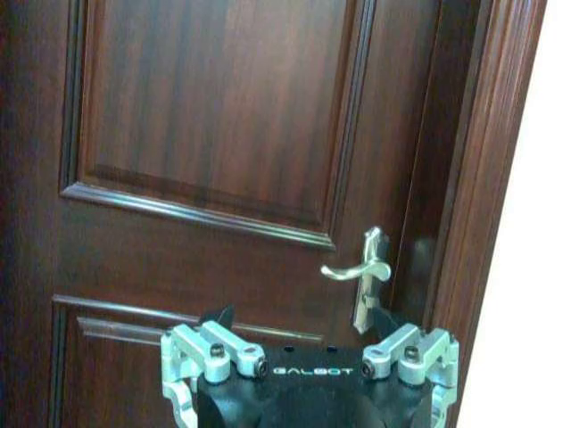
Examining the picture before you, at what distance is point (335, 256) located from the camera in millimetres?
513

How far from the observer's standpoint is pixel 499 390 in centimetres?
46.6

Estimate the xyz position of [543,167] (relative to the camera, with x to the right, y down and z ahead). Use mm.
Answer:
(379, -56, 425)

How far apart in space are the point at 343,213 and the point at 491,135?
0.744 feet

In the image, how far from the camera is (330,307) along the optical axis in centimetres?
52.2

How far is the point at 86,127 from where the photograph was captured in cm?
42.3

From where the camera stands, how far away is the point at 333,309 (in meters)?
0.523

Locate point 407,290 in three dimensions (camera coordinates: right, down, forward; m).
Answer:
(0.197, 0.090, 0.475)

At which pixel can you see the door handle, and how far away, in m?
[365, 271], 0.479 m

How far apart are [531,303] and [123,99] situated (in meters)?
0.667

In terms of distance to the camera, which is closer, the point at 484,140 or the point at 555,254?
the point at 484,140

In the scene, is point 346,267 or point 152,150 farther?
point 346,267

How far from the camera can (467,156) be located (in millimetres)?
397

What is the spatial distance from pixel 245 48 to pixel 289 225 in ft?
0.725

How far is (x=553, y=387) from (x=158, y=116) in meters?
0.711

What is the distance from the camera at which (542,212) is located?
433 millimetres

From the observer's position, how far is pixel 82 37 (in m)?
0.402
